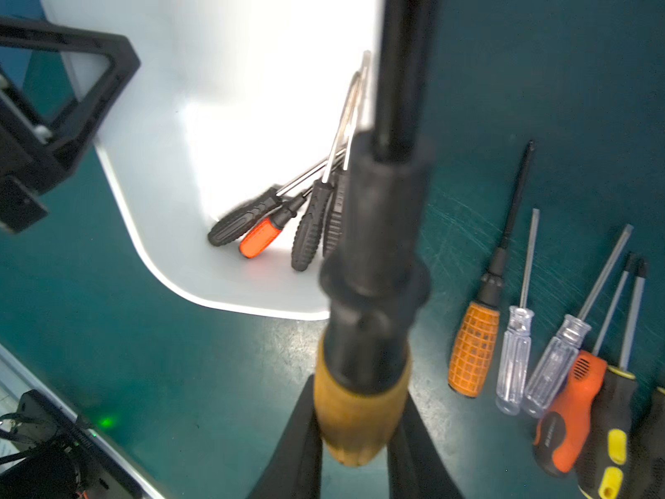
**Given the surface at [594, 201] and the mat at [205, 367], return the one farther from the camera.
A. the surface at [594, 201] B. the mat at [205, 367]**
B.

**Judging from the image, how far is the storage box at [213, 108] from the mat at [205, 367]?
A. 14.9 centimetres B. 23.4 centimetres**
B.

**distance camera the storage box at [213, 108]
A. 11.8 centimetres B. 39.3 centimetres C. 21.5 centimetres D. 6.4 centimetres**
C.

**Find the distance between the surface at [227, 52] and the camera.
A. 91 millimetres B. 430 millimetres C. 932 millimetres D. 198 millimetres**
D.

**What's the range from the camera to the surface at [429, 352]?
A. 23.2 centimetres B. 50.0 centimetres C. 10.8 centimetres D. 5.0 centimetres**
A.

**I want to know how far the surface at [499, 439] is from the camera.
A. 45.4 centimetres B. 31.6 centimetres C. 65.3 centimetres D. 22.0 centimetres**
D.

